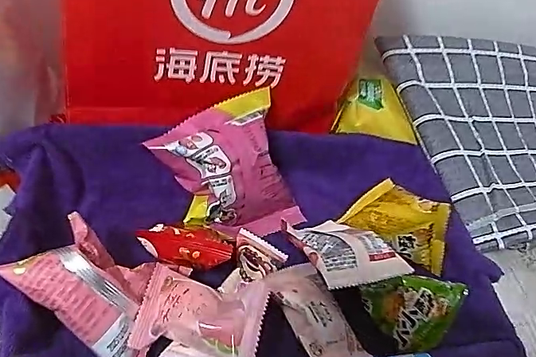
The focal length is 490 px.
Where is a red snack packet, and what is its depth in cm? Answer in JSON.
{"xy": [197, 247], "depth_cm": 28.8}
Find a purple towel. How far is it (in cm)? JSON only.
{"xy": [99, 172], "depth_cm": 36.7}
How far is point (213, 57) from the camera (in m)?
0.335
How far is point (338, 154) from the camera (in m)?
0.406
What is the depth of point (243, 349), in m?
0.245
